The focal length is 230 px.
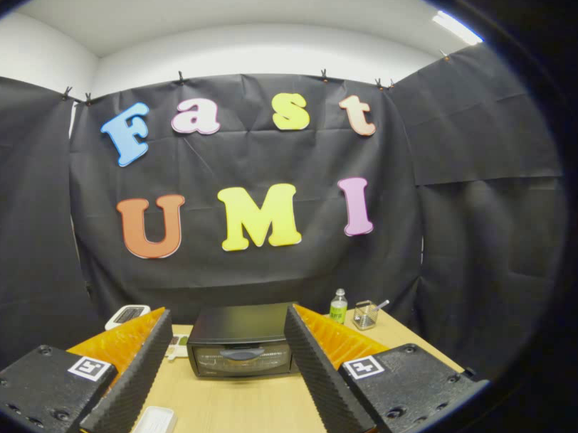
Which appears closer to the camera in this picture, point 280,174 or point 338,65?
point 280,174

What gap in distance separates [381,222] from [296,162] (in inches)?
24.28

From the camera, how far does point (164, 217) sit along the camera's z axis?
920 mm

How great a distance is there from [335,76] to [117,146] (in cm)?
154.9

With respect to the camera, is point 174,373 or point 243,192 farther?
point 243,192

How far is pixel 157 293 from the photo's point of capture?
0.874 metres

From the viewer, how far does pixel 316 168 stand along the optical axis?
113.0 centimetres

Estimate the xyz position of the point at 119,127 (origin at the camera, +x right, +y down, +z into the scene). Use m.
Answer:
(-0.867, -0.575, 0.890)

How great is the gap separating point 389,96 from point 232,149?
143.0 centimetres

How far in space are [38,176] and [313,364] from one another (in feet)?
4.252

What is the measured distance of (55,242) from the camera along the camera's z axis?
63.4cm

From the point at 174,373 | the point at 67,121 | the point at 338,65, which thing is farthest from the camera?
the point at 338,65

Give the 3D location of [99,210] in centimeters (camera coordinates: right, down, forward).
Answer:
(-90.7, -4.3, 83.4)

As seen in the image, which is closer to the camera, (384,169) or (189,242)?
(189,242)

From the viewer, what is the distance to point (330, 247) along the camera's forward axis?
3.593ft

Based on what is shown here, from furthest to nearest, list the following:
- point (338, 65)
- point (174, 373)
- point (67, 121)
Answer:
1. point (338, 65)
2. point (67, 121)
3. point (174, 373)

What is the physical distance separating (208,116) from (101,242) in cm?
91.1

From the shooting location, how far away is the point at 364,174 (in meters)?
1.202

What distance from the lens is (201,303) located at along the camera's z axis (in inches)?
36.18

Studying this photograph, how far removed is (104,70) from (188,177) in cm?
146.1

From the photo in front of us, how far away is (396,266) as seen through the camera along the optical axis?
1.248 m

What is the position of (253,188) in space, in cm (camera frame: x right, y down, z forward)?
(-15.8, -15.0, 103.8)

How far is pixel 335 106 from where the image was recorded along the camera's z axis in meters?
1.231
